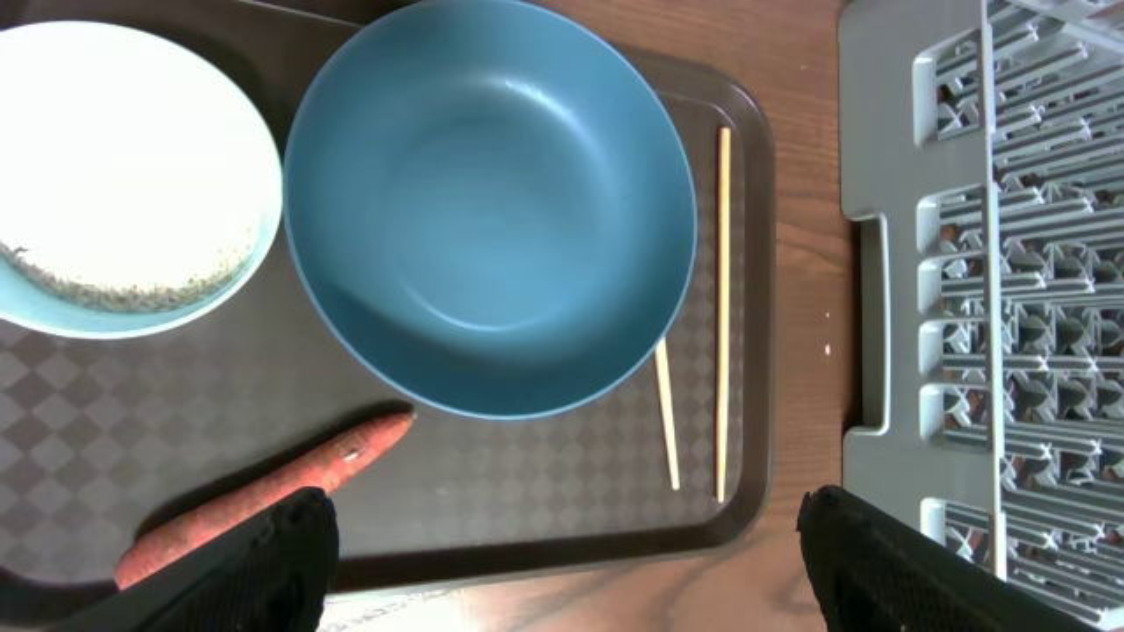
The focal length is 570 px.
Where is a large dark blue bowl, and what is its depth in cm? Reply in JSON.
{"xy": [494, 222], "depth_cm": 31.3}
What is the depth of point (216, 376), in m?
0.262
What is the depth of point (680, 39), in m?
0.367
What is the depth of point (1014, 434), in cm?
40.0
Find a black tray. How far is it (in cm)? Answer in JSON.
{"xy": [146, 420], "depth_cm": 25.1}
